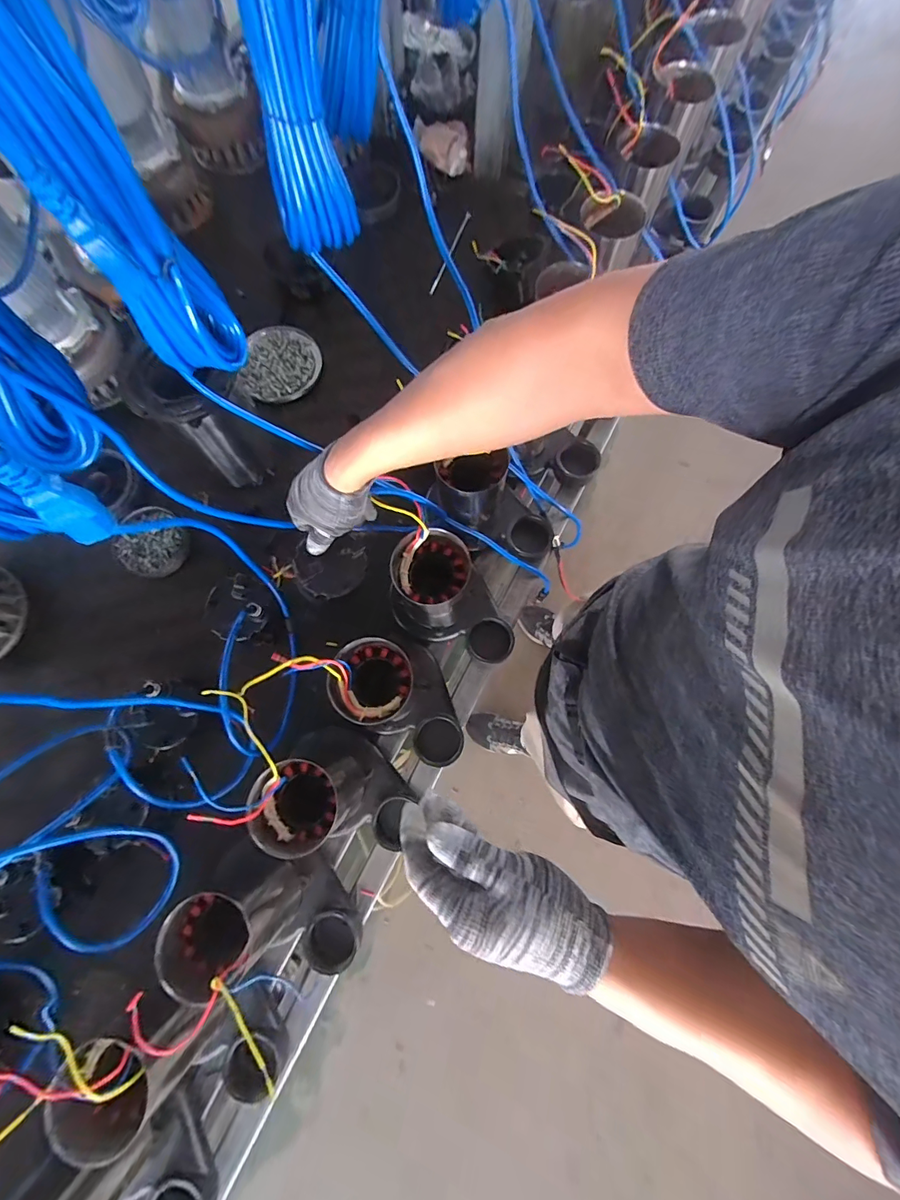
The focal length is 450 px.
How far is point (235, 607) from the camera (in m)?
0.59
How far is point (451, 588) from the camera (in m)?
0.52
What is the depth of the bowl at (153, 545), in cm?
68.1
